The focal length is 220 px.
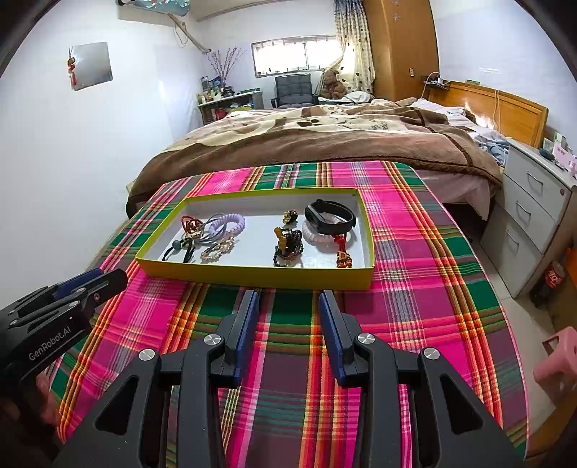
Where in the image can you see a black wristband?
(330, 216)

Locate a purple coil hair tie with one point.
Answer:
(227, 219)

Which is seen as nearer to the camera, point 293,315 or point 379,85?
point 293,315

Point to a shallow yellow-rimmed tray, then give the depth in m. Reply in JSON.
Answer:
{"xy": [252, 276], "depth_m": 0.210}

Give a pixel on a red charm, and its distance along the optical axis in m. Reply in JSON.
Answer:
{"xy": [343, 254], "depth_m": 0.233}

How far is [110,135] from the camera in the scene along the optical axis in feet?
3.60

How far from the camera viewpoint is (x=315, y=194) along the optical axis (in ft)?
1.00

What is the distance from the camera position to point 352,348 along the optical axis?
7.1 centimetres

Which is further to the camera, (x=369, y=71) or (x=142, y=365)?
(x=369, y=71)

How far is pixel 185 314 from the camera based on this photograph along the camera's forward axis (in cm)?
20.5

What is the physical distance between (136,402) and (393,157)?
2.738ft

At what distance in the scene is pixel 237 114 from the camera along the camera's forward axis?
1.56 metres

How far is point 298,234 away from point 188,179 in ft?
1.29

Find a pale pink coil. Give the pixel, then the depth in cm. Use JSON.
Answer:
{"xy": [318, 237], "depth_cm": 25.9}

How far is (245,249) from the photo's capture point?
0.27 meters

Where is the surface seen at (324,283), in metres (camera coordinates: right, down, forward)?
(0.035, 0.040, 0.202)

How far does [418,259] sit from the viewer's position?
0.724ft

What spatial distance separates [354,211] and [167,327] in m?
0.27

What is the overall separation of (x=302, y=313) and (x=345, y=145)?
716 mm

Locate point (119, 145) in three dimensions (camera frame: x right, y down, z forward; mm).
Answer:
(-1272, -733, 1213)

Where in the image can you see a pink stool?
(555, 360)

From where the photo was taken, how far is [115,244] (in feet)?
1.06

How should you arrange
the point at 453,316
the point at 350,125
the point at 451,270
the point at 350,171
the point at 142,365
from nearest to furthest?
the point at 142,365
the point at 453,316
the point at 451,270
the point at 350,171
the point at 350,125
